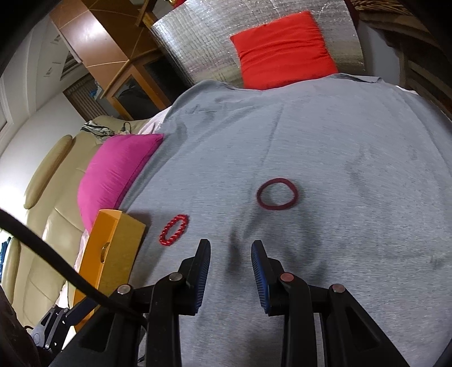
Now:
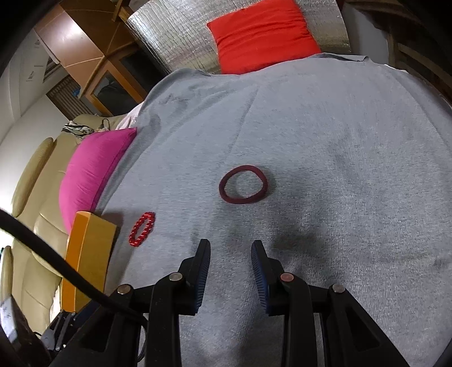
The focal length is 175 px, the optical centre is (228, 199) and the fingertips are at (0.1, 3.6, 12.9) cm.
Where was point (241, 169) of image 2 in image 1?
[275, 181]
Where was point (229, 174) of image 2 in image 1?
[264, 185]
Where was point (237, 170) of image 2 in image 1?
[271, 182]
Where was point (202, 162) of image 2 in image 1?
[237, 172]
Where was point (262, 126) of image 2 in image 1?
[290, 144]
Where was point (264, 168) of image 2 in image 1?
[294, 181]
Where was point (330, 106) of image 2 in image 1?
[348, 129]
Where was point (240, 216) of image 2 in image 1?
[274, 220]
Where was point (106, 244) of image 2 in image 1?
[134, 242]
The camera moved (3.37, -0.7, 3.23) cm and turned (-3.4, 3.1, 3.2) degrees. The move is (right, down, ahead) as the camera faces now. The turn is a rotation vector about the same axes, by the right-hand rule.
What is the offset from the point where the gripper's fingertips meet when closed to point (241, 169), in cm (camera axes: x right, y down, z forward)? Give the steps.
Match in image 1: (275, 181)
Lens distortion: small
Corrected for the turn = (275, 181) rotated by (3.4, -3.1, -3.2) degrees = (264, 168)
Parallax in x = 264 - 241 = 23 px
Pixels from centre = 264 - 228 = 36 px
Depth = (focal length × move right - pixels from centre × move ahead) / parallax = (175 × 3.37 - 36 × 3.23) / 23 = (589.75 - 116.28) / 23 = 473.47 / 23 = 20.6 cm
Right of the camera = (x - centre x) × depth / focal length = (241 - 228) × 20.6 / 175 = 1.5 cm
Down from the camera = (y - centre y) × depth / focal length = (169 - 199) × 20.6 / 175 = -3.5 cm
From the fingertips = (right, down, depth) - fingertips = (1.5, -3.5, 20.6) - (0.1, 3.6, 12.9) = (1.4, -7.1, 7.7) cm
If I closed now, would that point be between the fingertips? no
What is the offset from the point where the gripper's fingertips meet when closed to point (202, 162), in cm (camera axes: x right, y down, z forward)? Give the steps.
Match in image 1: (237, 172)
Lens distortion: small
Corrected for the turn = (237, 172) rotated by (3.4, -3.1, -3.2) degrees = (226, 161)
Parallax in x = 226 - 202 = 24 px
Pixels from centre = 226 - 228 = -2 px
Depth = (focal length × move right - pixels from centre × move ahead) / parallax = (175 × 3.37 - (-2) × 3.23) / 24 = (589.75 - (-6.46)) / 24 = 596.21 / 24 = 24.8 cm
Right of the camera ≈ -3.7 cm
Down from the camera ≈ -5.4 cm
From the fingertips = (right, down, depth) - fingertips = (-3.7, -5.4, 24.8) - (0.1, 3.6, 12.9) = (-3.8, -9.0, 11.9) cm
If I closed now, would that point be between the fingertips? no
